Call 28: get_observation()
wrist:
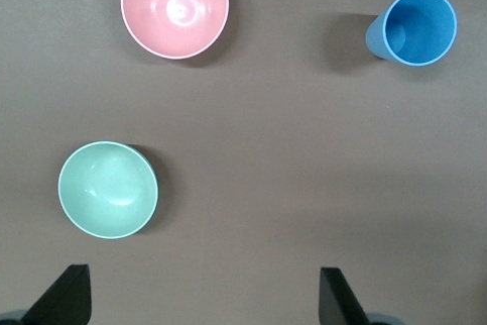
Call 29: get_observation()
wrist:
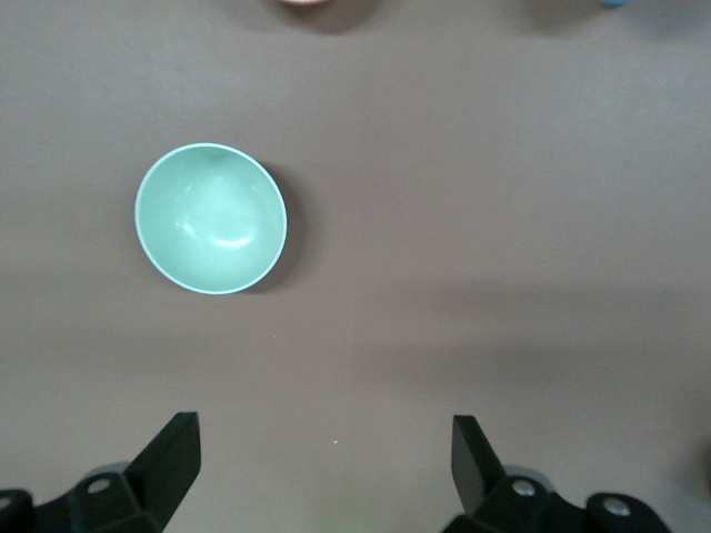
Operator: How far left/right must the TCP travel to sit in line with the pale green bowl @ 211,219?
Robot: Left: 0.133 metres
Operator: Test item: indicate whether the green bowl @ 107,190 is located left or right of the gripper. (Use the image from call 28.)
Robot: Left
